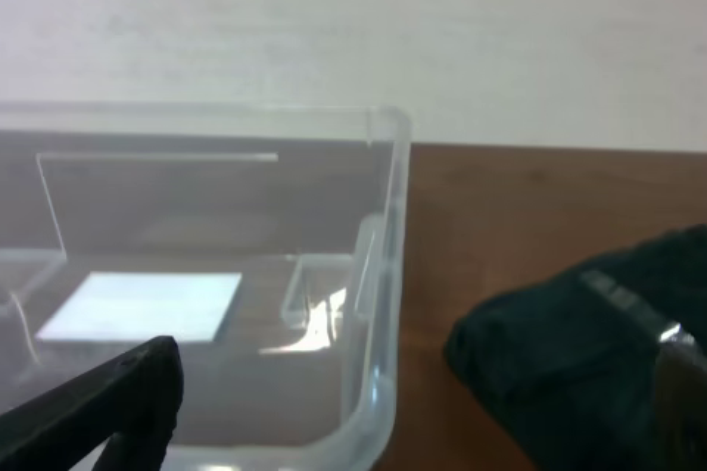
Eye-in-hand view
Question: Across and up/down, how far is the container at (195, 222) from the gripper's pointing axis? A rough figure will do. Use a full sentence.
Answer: The sideways and vertical offset from the gripper's axis to the container at (195, 222) is 18 cm to the left and 10 cm down.

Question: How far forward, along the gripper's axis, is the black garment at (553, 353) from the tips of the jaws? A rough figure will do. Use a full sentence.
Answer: Projected onto the approach axis, the distance from the fingertips to the black garment at (553, 353) comes to 12 cm.

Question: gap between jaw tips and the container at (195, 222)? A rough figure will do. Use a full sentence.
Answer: From the end effector fingertips to the container it is 34 cm.

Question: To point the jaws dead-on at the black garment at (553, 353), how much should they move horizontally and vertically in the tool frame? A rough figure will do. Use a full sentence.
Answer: In the gripper frame, pointing the fingers straight at the black garment at (553, 353) calls for a shift of 7 cm to the right and 10 cm down.

